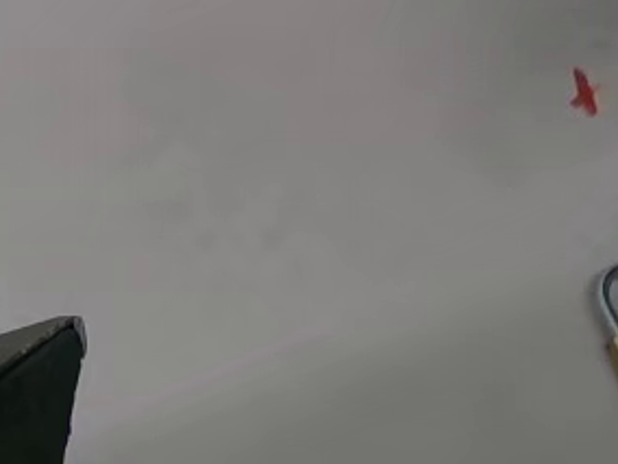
How far away from the viewer does pixel [253, 319] sit? Give it in m.

0.212

Between pixel [460, 155] and pixel [340, 399], what's closest to the camera?

pixel [340, 399]

In terms of depth, which comes first from the camera: pixel [236, 319] or pixel [33, 441]?

pixel [33, 441]

From where this photo was taken, how far away is pixel [29, 133]? Give it in m.

0.239

Distance of pixel [140, 286] from camera < 0.1 m?

no

I need the actual distance from pixel [236, 319] to pixel [29, 133], not the on-screen one. Give it in m.

0.082

